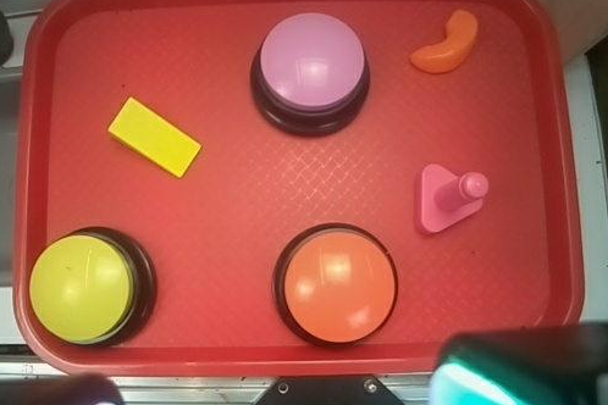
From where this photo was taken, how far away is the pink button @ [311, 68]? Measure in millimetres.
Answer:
272 mm
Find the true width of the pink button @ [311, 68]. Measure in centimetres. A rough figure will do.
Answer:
7 cm
